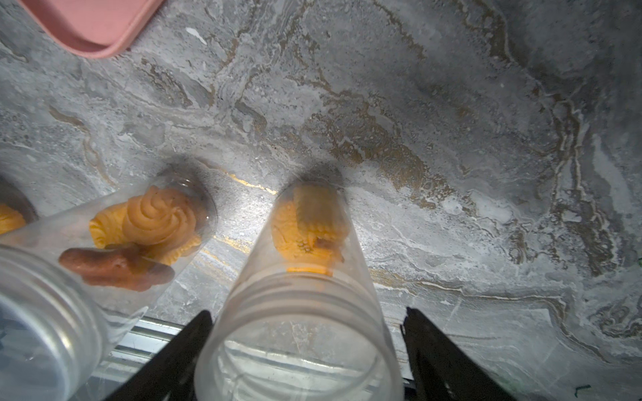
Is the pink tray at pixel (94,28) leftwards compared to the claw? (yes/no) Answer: yes
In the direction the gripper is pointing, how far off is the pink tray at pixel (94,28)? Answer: about 4.6in
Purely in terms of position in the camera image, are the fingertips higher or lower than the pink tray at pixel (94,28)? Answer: lower
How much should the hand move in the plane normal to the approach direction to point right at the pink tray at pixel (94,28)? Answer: left: 5.8in; up: 4.5in
